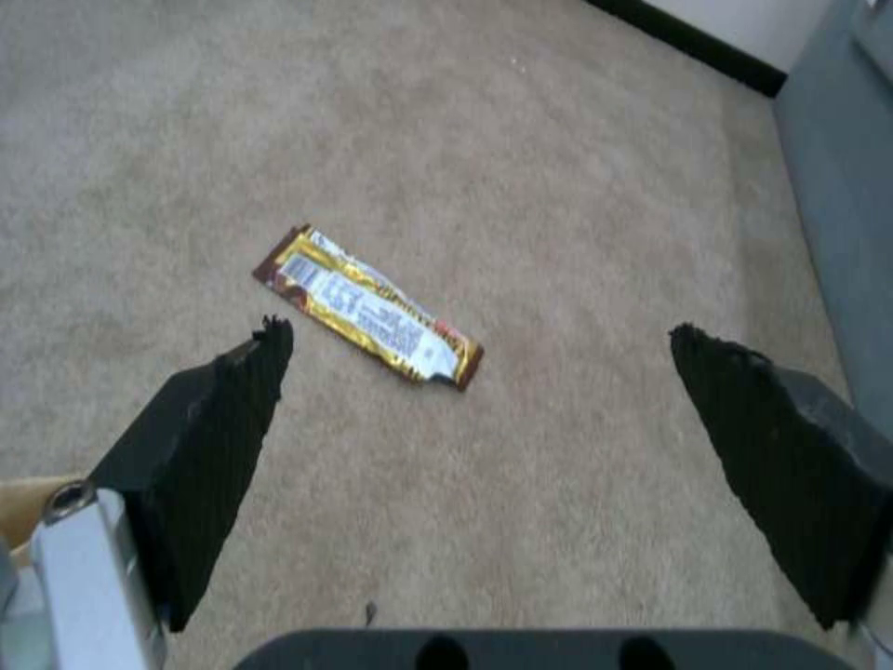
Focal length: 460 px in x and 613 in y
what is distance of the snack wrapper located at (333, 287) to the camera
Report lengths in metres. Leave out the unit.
0.417
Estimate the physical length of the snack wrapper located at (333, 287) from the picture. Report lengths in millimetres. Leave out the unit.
207
